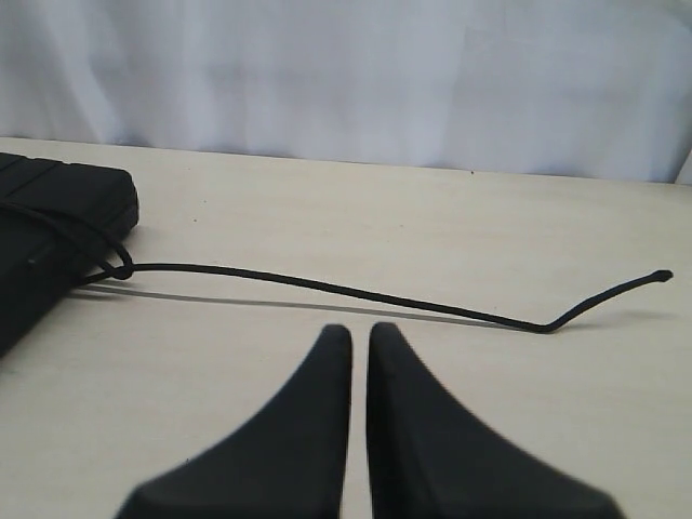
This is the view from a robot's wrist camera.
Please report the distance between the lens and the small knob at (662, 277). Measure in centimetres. roughly 46.4 centimetres
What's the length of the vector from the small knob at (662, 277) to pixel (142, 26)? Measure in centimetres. roughly 62.0 centimetres
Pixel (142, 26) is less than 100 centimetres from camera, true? yes
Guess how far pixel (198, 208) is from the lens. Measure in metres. roughly 0.588 metres
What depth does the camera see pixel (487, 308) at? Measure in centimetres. roughly 45.9 centimetres
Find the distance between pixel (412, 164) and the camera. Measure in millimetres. roughly 715 millimetres
